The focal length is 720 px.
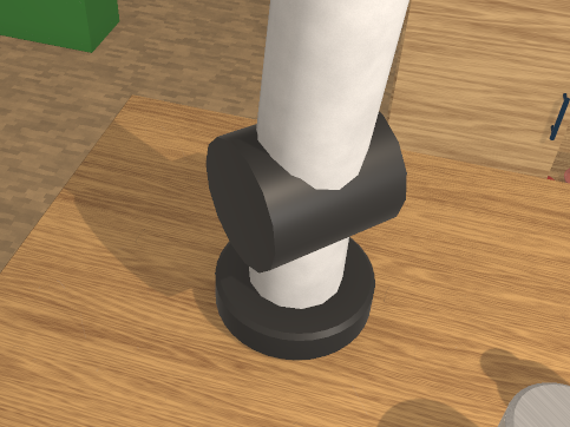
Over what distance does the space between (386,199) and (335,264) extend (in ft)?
0.251

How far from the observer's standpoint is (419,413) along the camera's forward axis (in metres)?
0.572

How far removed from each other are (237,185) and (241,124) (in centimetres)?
31.9

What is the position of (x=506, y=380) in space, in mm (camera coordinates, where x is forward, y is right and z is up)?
(598, 181, -136)

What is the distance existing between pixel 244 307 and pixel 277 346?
1.62 inches

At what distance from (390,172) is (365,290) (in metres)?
0.130

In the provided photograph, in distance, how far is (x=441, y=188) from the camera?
29.97 inches

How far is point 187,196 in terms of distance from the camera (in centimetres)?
73.2

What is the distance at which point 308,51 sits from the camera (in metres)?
0.411

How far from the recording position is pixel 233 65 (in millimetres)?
2542

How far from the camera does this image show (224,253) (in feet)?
2.077

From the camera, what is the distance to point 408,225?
2.358 feet

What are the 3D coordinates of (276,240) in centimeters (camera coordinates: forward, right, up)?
(49.0, -0.6, -1.8)

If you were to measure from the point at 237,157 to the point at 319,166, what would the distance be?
0.058m

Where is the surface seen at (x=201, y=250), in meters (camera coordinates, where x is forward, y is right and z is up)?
(0.680, -0.079, -0.035)

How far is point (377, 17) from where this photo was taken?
39.3 centimetres

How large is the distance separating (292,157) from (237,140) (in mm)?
45

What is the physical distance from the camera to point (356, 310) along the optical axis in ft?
1.954
